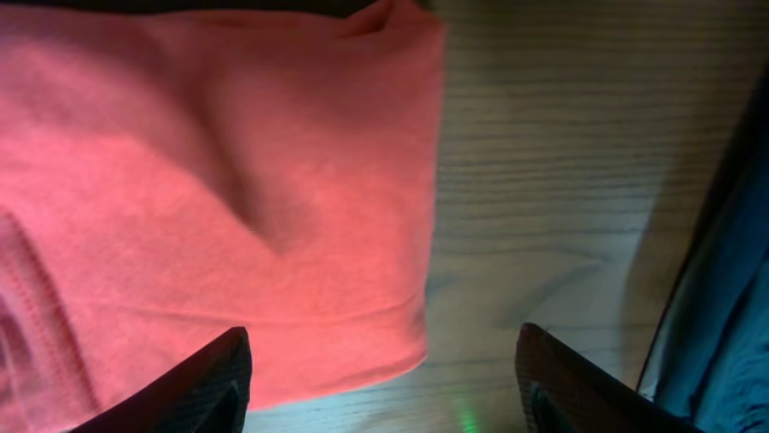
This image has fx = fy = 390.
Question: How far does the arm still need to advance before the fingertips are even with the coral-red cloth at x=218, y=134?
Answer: About 3.3 centimeters.

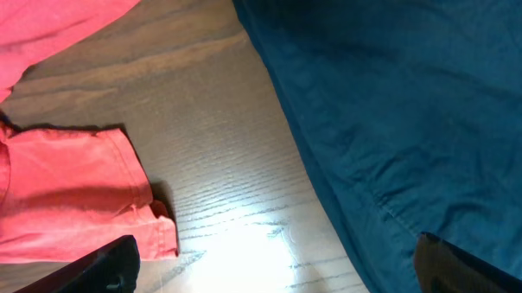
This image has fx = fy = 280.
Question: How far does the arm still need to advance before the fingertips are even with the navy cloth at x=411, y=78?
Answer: About 18.4 centimeters.

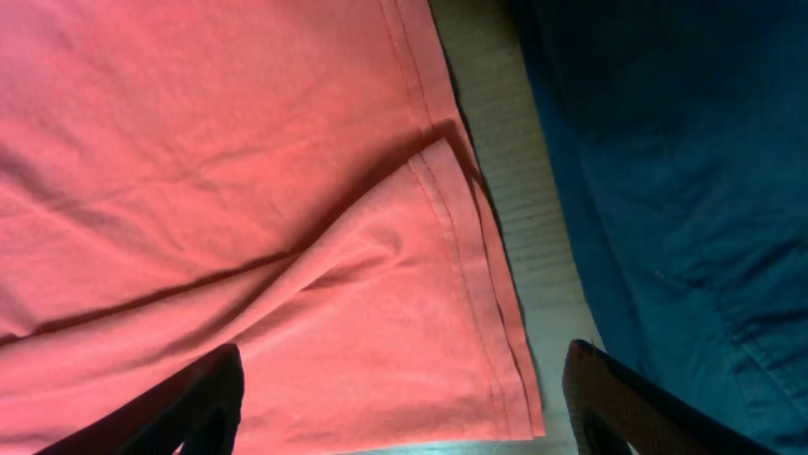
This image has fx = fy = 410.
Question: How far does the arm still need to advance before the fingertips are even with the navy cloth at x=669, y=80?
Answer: About 7.8 centimeters.

